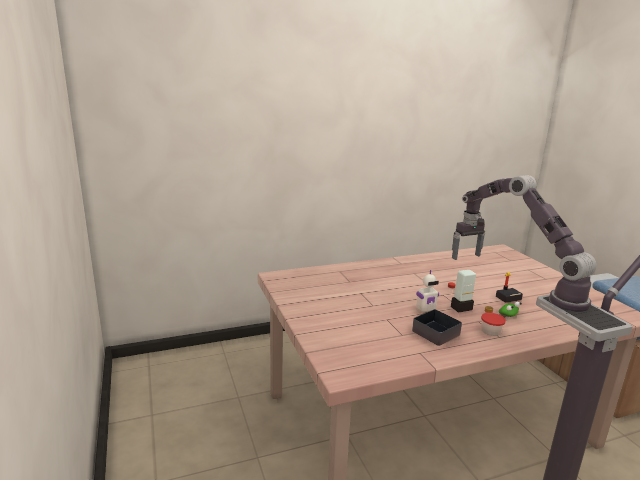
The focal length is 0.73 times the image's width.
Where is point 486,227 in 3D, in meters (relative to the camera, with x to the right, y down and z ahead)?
(1.287, -0.097, 3.674)

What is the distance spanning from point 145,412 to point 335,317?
1.21 metres

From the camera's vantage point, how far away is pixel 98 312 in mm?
2816

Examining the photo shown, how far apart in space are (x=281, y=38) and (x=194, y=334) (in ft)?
6.17

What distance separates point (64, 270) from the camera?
1841 mm

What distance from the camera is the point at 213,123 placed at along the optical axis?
2704mm

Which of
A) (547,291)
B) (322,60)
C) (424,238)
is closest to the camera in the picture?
(547,291)

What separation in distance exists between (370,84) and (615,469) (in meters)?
2.41

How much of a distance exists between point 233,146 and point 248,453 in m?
1.66

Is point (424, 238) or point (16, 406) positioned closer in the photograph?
point (16, 406)

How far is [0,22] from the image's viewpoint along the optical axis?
1.26 m

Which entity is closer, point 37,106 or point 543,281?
point 37,106

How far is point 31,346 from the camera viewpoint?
1254mm

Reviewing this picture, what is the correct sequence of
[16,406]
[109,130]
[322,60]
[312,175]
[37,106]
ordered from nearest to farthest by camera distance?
[16,406] < [37,106] < [109,130] < [322,60] < [312,175]

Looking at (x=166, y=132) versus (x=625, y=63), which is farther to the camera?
(x=625, y=63)

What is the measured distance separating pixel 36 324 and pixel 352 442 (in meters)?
1.57

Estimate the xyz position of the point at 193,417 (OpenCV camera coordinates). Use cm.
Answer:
(-65.1, 91.4, 244.6)

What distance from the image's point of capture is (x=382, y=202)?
327.1 centimetres

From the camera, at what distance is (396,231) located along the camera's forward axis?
133.53 inches

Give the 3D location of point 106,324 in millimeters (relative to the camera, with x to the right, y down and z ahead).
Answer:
(-1292, 511, 2876)

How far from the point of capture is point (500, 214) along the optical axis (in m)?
3.68

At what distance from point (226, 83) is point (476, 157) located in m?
1.84

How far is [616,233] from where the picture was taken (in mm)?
3123
